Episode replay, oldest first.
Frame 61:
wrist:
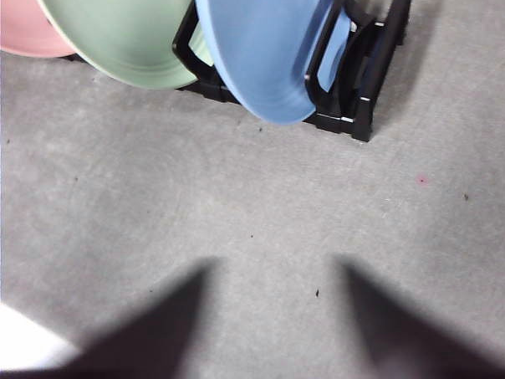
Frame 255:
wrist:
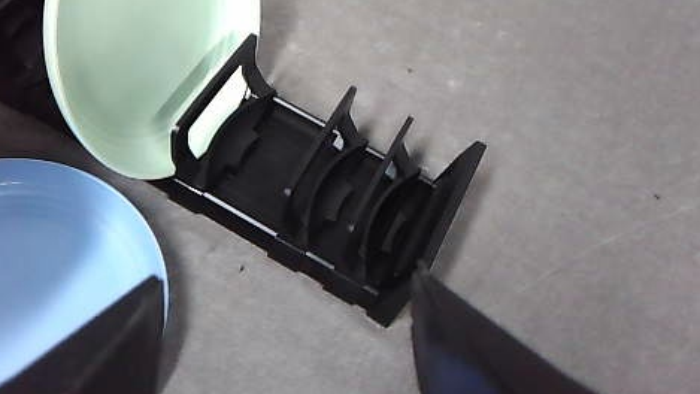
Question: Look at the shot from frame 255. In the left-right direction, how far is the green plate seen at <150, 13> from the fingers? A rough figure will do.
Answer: 9 centimeters to the left

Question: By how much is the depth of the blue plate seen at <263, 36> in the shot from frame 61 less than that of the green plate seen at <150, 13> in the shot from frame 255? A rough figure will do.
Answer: 16 centimeters

